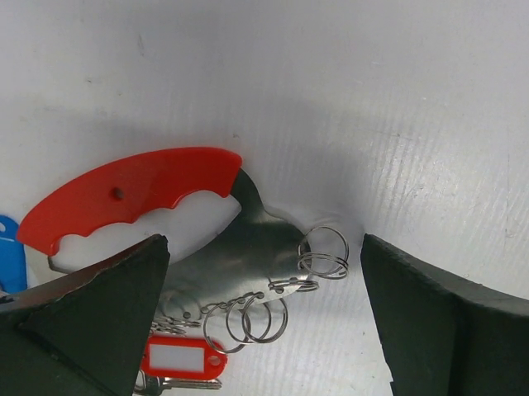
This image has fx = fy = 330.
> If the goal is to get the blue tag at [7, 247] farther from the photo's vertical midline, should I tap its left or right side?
right
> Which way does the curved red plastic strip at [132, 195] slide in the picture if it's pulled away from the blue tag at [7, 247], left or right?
right
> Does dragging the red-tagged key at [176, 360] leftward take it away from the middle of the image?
yes
